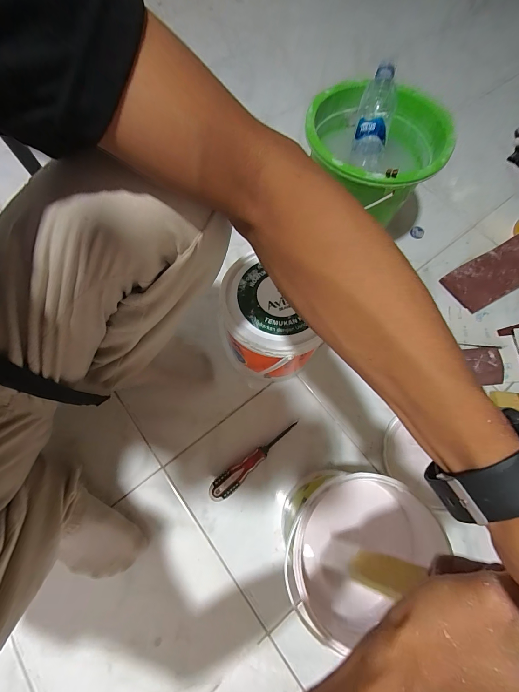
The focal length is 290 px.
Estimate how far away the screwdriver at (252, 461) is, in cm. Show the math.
Opposite edges: (294, 422), (215, 501)
Real size parallel to the image plane ≈ 19.6 cm
Size in pixels = √((294 − 215)² + (501 − 422)²) = 112 px
Depth = focal length × real size ÷ size in pixels = 290 × 19.6 ÷ 112 = 50.8 cm
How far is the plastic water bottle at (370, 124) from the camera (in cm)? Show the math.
Opposite edges: (386, 62), (362, 169)
Real size parallel to the image plane ≈ 20.6 cm
Size in pixels = √((386 − 362)² + (169 − 62)²) = 110 px
Depth = focal length × real size ÷ size in pixels = 290 × 20.6 ÷ 110 = 54.3 cm
